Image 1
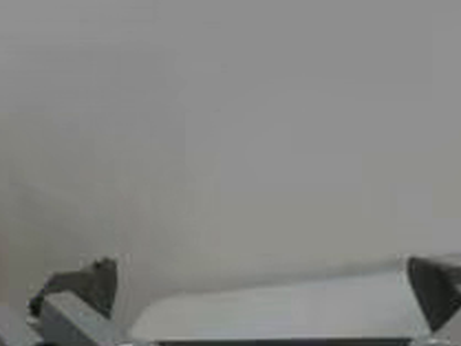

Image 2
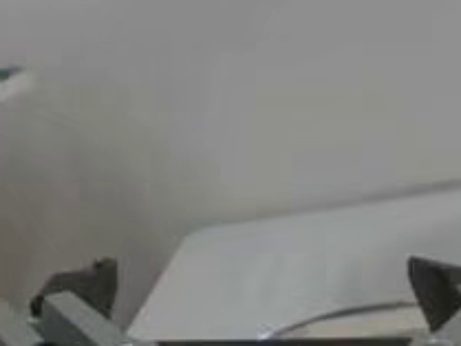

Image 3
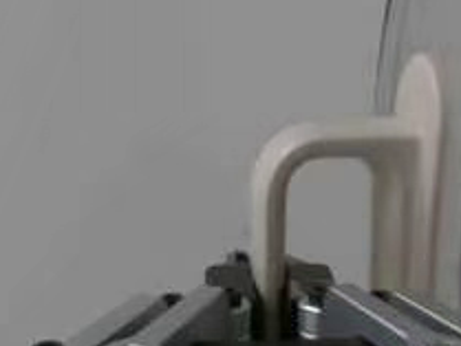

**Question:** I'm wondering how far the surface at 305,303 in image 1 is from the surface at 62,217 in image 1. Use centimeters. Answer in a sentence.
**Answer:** The Euclidean distance from the surface at 62,217 in image 1 to the surface at 305,303 in image 1 measures 27 cm.

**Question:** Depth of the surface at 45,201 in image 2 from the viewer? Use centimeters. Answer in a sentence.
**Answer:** The surface at 45,201 in image 2 lies at roughly 84 cm from the camera.

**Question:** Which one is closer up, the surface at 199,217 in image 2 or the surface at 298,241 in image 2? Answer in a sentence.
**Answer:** For the surface at 199,217 in image 2 versus the surface at 298,241 in image 2, closer to the camera is the surface at 298,241 in image 2.

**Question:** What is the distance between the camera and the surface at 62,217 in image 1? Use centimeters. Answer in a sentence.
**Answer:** Along the camera's viewing axis, the surface at 62,217 in image 1 is 76 cm out.

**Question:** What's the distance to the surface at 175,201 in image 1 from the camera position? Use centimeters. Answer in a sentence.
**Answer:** The distance between the lens and the surface at 175,201 in image 1 is 74 cm.

